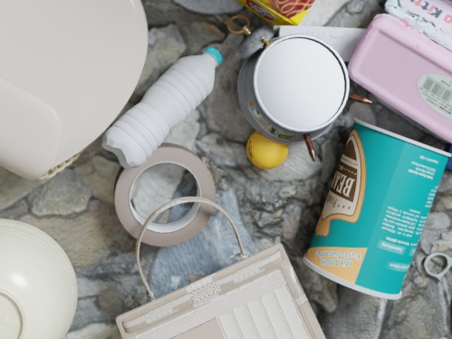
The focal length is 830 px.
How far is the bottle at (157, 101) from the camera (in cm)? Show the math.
Edge pixels: (115, 155), (219, 52)
Real span ~ 13.5 cm
Span in the image = sqrt((219 - 115)**2 + (155 - 52)**2) = 146 px
Depth = focal length * real span / span in the image = 830 * 13.5 / 146 = 76.7 cm
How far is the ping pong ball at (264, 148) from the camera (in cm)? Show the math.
Edge pixels: (246, 142), (285, 159)
Real span ~ 4.1 cm
Span in the image = sqrt((285 - 246)**2 + (159 - 142)**2) = 43 px
Depth = focal length * real span / span in the image = 830 * 4.1 / 43 = 79.1 cm
